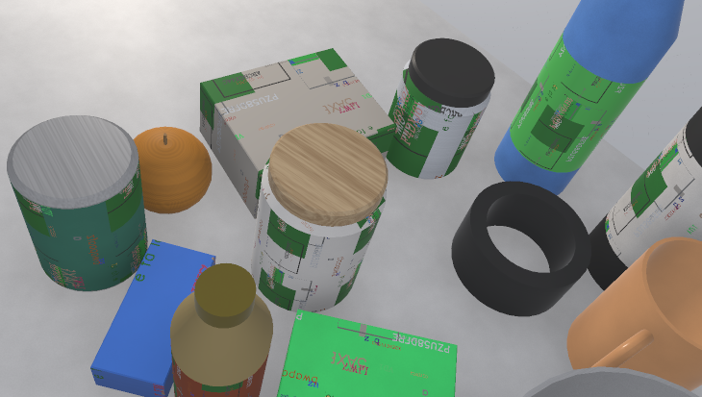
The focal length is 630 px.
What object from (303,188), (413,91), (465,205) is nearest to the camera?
(303,188)

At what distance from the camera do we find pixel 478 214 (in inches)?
19.88

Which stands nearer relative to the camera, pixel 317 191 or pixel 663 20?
pixel 317 191

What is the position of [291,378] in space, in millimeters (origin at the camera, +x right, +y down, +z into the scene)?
(-38, 117, 413)

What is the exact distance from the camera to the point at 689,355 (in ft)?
1.31

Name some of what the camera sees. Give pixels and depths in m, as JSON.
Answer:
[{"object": "can", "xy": [81, 200], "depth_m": 0.374}, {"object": "jar", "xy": [316, 215], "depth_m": 0.378}, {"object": "box", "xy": [148, 322], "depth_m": 0.419}]

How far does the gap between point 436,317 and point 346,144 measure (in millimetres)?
170

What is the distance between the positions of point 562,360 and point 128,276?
0.34 metres

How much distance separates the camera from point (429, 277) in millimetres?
518

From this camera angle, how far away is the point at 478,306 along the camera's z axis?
510 mm

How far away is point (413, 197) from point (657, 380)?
257 millimetres

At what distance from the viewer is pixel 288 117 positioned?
512mm

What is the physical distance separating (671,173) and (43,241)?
434 millimetres

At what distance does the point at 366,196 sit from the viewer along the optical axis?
0.39 meters

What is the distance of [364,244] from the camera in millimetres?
424

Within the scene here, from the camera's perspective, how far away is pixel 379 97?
2.083ft

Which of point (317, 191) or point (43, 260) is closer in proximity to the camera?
point (317, 191)

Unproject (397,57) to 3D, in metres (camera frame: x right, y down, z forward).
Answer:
(0.050, -0.153, 0.678)
